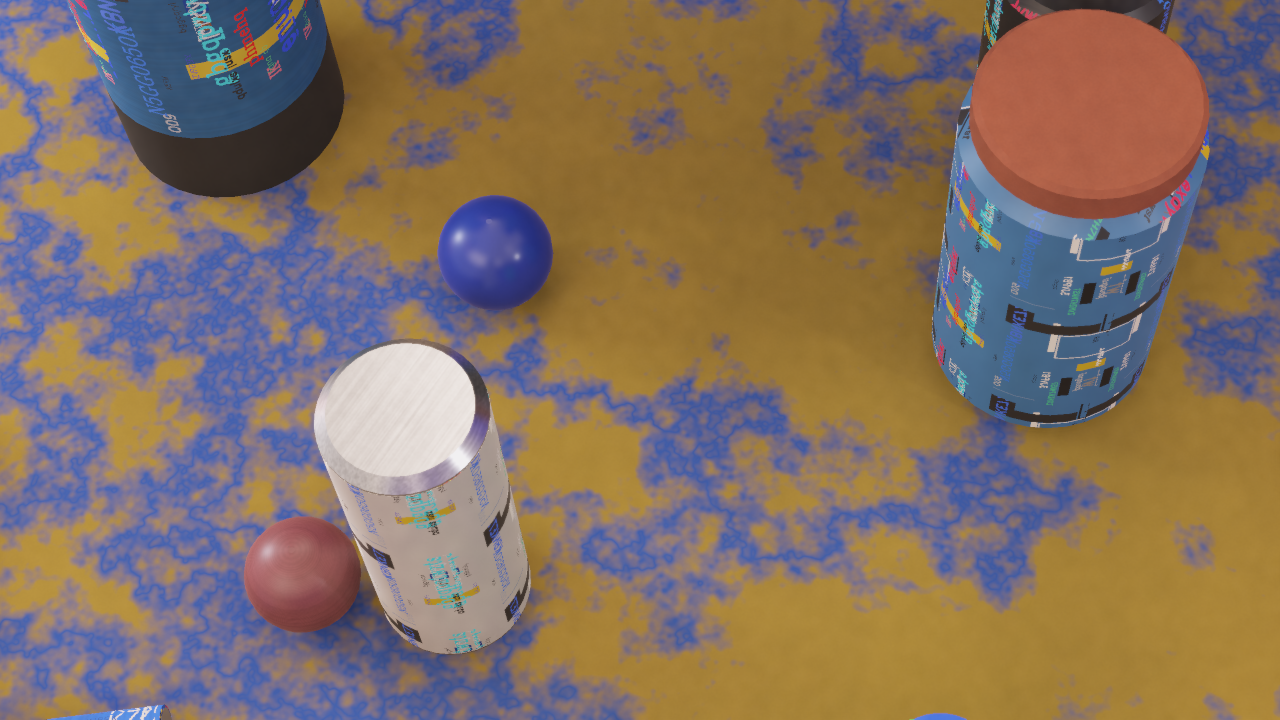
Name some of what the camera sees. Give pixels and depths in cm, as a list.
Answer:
- ball (495, 252): 77.7 cm
- can (426, 493): 63.2 cm

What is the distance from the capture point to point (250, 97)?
0.796 m

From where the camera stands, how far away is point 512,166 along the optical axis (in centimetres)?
84.3

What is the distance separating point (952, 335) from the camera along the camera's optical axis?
2.475 ft

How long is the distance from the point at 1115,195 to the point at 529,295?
237mm

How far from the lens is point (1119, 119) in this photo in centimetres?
65.7

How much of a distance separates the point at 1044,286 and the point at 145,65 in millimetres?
329

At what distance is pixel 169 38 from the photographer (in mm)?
756

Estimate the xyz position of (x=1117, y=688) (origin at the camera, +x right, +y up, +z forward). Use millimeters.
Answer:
(161, -111, 725)

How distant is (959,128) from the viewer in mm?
682

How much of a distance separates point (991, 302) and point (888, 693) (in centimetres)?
13.7

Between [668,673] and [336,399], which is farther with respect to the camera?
[668,673]

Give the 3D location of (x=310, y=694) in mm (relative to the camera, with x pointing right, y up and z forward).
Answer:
(-113, -115, 739)

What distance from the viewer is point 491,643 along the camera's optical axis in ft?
2.429

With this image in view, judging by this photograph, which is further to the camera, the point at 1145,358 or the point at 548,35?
the point at 548,35

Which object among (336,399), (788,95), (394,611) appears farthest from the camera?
(788,95)

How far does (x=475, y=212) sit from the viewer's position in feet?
2.571

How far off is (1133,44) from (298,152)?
33.2cm
